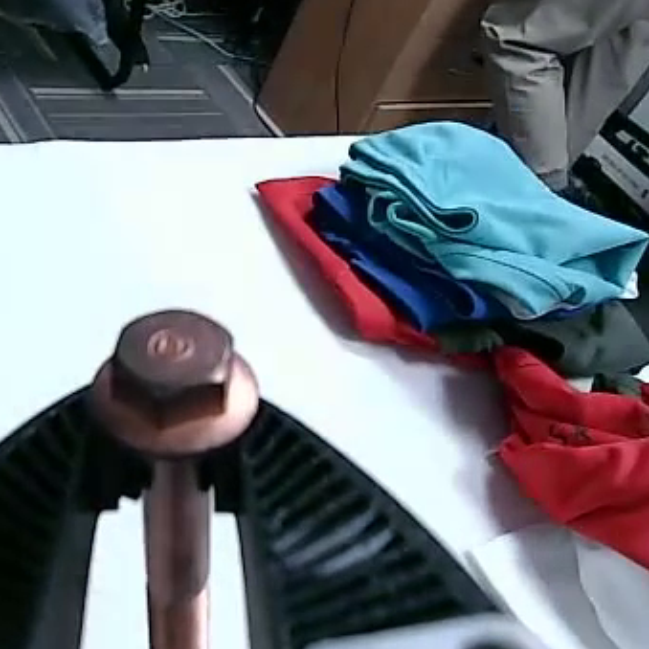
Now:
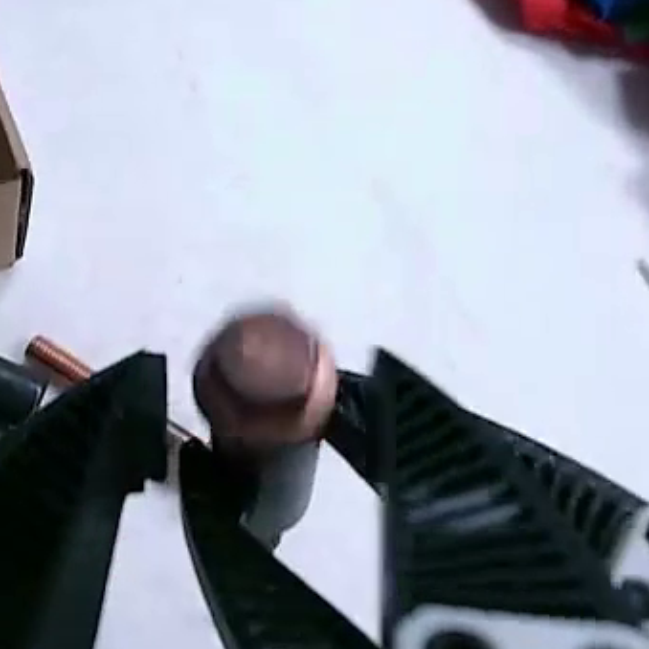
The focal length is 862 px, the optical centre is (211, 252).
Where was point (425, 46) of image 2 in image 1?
[276, 353]
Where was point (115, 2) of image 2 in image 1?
[5, 314]
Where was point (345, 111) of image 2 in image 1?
hidden
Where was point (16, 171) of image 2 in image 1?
out of view
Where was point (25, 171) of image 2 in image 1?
out of view
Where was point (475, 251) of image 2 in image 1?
hidden
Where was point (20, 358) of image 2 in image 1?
out of view
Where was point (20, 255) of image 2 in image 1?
out of view
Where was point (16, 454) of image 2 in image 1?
on the gripper
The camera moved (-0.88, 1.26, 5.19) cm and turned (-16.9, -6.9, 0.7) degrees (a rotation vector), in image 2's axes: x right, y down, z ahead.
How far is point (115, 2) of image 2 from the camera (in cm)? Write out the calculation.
In image 1: (5, 314)
Lens distortion: small
Corrected for the turn = (5, 314) rotated by (16.9, 6.9, -0.7) degrees = (109, 59)
Parallax in y = 59 - 2 = 57 px
Pixels from centre = 59 - 252 = -193 px
Depth = (focal length * move down - pixels from centre * move ahead) / parallax = (862 * 1.26 - (-193) * 5.19) / 57 = (1086.12 - (-1001.67)) / 57 = 2087.79 / 57 = 36.6 cm
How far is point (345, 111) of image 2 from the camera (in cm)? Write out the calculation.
In image 1: hidden, so can't triangulate
Estimated depth ~ 37.7 cm
